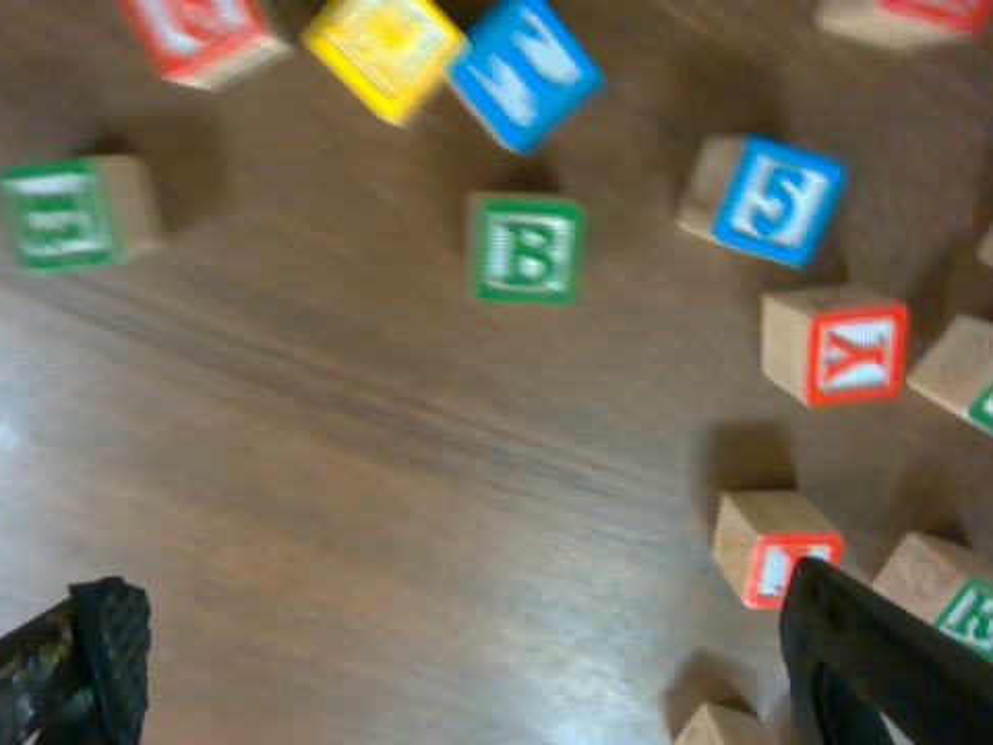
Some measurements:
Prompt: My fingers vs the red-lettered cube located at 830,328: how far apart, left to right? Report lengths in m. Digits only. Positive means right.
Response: 0.12

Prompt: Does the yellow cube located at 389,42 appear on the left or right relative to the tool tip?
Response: left

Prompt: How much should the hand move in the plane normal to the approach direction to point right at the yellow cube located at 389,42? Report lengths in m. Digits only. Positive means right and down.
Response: (-0.01, -0.07)

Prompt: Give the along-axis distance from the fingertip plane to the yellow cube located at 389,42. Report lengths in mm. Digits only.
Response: 131

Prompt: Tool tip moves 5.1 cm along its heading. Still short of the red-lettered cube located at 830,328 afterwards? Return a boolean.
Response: True

